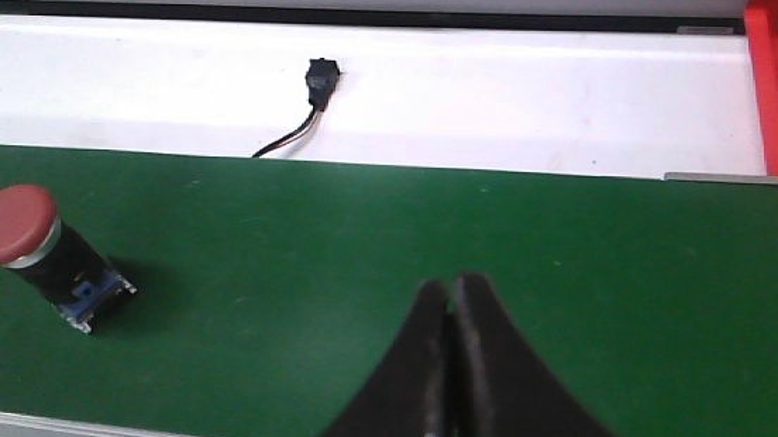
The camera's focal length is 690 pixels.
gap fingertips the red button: 244 mm
